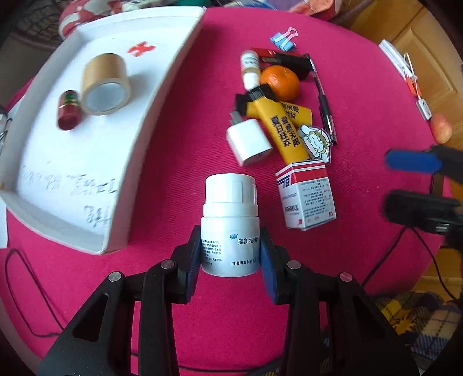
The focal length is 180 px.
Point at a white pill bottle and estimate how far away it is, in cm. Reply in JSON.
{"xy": [230, 223], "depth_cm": 9.2}
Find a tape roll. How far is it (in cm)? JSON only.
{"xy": [105, 84], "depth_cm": 10.6}
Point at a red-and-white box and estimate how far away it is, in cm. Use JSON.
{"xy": [307, 197], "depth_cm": 11.9}
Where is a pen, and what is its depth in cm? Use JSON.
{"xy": [324, 107], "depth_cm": 16.4}
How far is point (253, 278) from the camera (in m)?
0.136
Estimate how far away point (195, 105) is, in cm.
15.4
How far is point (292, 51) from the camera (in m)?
0.186
